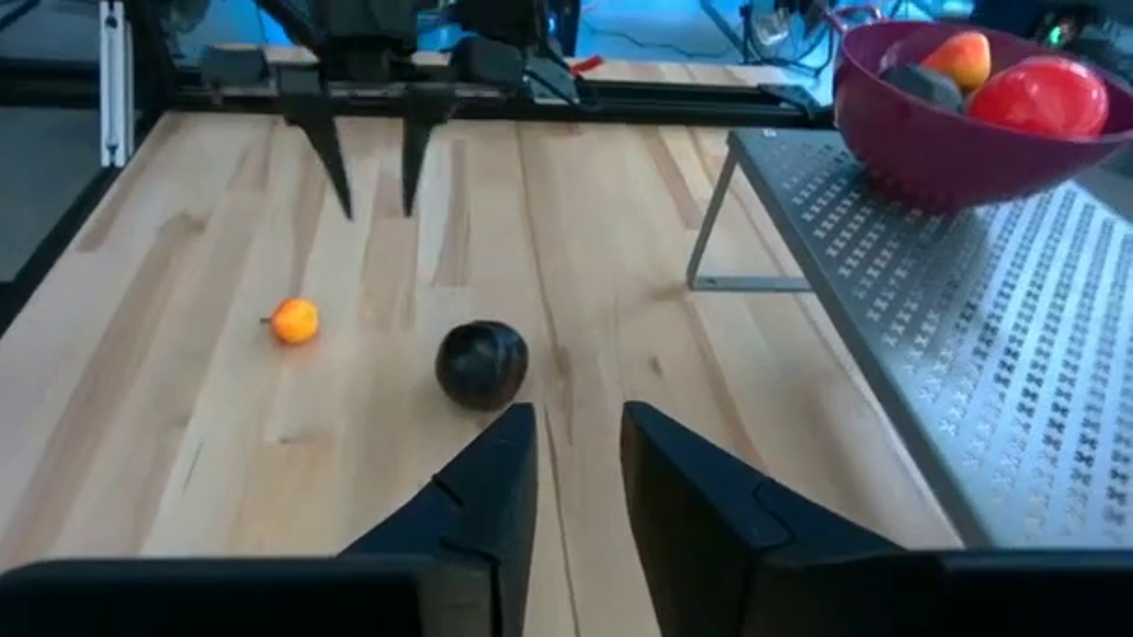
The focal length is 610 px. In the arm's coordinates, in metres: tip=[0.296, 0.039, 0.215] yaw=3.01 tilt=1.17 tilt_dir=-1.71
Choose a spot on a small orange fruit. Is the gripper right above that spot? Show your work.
Small orange fruit: pixel (295, 321)
Going straight down, the gripper lands: below the image
Gap right in the image ≈ -0.170 m
Gap up in the image ≈ 0.241 m
Image right, in the arm's axes = (cos(yaw), sin(yaw)) = (cos(3.01), sin(3.01)) = (-0.991, 0.131)
Image up, in the arm's axes = (-sin(yaw), cos(yaw)) = (-0.131, -0.991)
Move = gap right × image right + gap up × image up = -0.170 × (-0.991, 0.131) + 0.241 × (-0.131, -0.991) = (0.137, -0.261) m
Target = tip + move = (0.296, 0.039) + (0.137, -0.261) = (0.433, -0.222) m
Distance to move = √(0.137² + (-0.261)²) = 0.295 m
Lined up (within 0.02 m)? 0.295 ≥ 0.02, so no
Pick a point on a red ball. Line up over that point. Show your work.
Red ball: pixel (1040, 94)
Going straight down, the gripper lands: below the image
Gap right in the image ≈ 0.233 m
Gap up in the image ≈ 0.222 m
Image right, in the arm's axes = (cos(yaw), sin(yaw)) = (cos(3.01), sin(3.01)) = (-0.991, 0.131)
Image up, in the arm's axes = (-sin(yaw), cos(yaw)) = (-0.131, -0.991)
Move = gap right × image right + gap up × image up = 0.233 × (-0.991, 0.131) + 0.222 × (-0.131, -0.991) = (-0.260, -0.189) m
Target = tip + move = (0.296, 0.039) + (-0.260, -0.189) = (0.036, -0.150) m
Distance to move = √((-0.260)² + (-0.189)²) = 0.321 m
Already lined up (within 0.02 m)? 0.321 ≥ 0.02, so no
